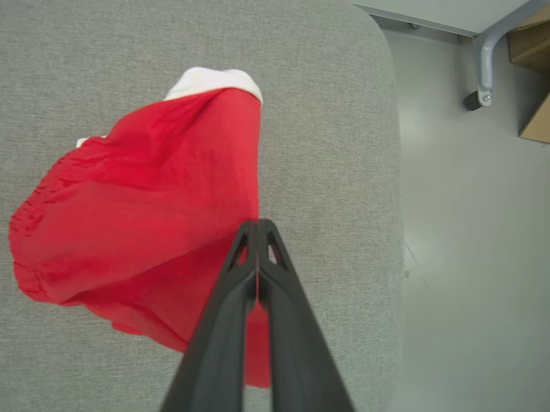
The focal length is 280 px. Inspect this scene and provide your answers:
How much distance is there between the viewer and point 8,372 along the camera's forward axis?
0.168 m

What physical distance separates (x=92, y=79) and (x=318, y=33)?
19.0 centimetres

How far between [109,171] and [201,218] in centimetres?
6.4

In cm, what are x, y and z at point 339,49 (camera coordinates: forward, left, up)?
(25.9, -5.8, 14.2)

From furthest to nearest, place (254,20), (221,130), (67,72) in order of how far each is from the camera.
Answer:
(254,20) > (67,72) > (221,130)

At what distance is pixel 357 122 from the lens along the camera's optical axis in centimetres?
25.8

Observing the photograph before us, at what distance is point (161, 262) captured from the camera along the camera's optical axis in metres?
0.138

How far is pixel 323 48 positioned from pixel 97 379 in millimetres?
323

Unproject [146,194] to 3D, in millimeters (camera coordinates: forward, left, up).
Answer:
(145, 69, 6)

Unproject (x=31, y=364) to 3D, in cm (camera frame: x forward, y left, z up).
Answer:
(17.3, 16.8, -11.0)

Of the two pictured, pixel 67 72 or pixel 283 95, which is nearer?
pixel 67 72

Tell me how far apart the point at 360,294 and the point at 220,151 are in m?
0.181

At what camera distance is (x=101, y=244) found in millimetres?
138

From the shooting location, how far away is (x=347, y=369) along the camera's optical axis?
0.249 m

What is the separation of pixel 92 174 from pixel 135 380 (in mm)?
157

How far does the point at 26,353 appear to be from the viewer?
172mm

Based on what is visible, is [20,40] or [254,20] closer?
[20,40]

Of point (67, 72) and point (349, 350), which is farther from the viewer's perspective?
point (349, 350)

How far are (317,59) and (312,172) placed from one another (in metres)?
0.101

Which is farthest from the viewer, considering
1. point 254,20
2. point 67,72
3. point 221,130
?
point 254,20

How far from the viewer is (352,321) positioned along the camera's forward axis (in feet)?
0.816

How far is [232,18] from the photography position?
0.726 feet

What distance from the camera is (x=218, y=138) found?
0.459 feet
